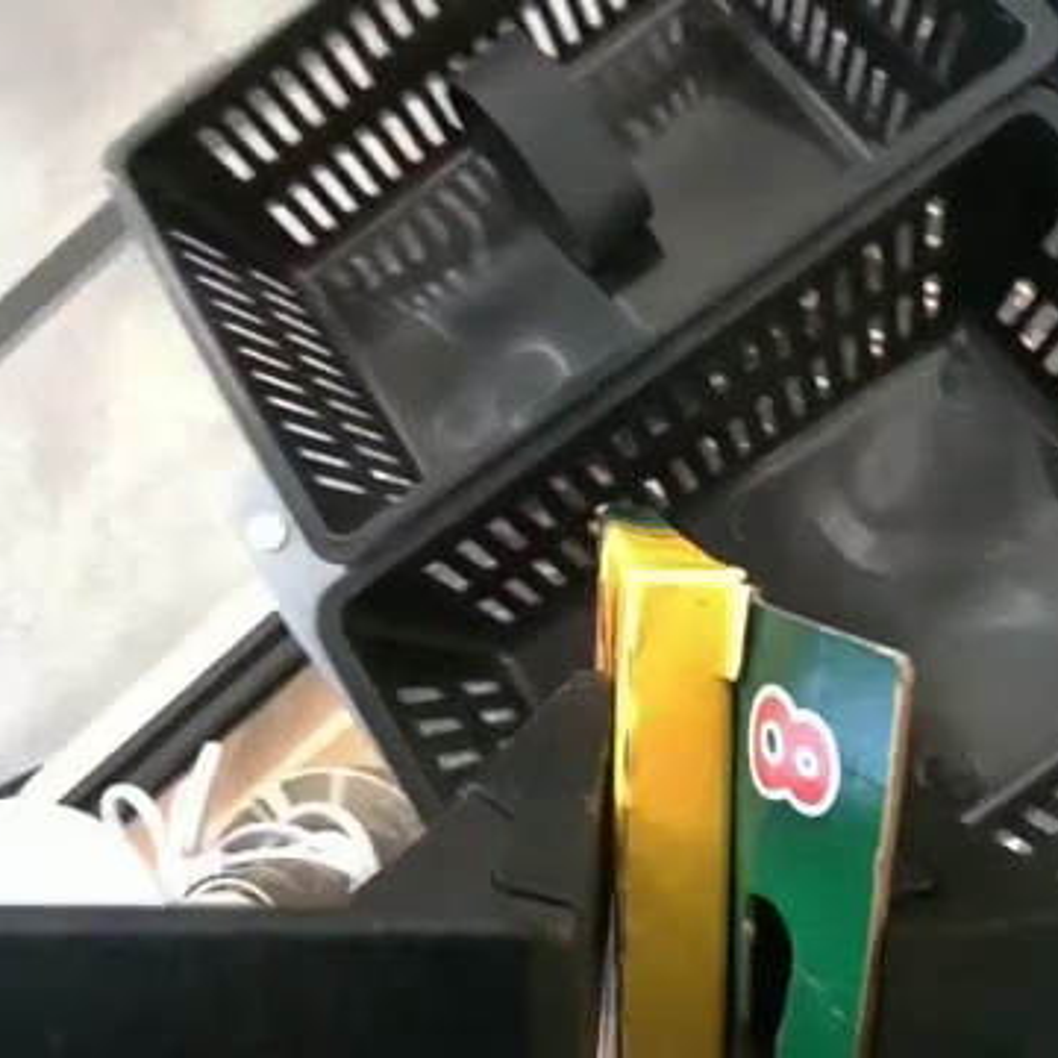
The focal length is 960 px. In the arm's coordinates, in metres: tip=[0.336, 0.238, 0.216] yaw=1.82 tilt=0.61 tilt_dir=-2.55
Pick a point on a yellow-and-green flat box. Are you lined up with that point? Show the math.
Yellow-and-green flat box: pixel (753, 747)
Spot straight below the gripper: (723, 727)
Error right in the image ≈ 0.012 m
Error up in the image ≈ -0.005 m
Image right, in the arm's axes = (cos(yaw), sin(yaw)) = (cos(1.82), sin(1.82)) = (-0.247, 0.969)
Image up, in the arm's axes = (-sin(yaw), cos(yaw)) = (-0.969, -0.247)
Move = error right × image right + error up × image up = 0.012 × (-0.247, 0.969) + (-0.005) × (-0.969, -0.247) = (0.002, 0.013) m
New position = tip + move = (0.336, 0.238) + (0.002, 0.013) = (0.338, 0.251) m
Distance to move = √(0.002² + 0.013²) = 0.013 m
Lined up (within 0.02 m)? 0.013 < 0.02, so yes
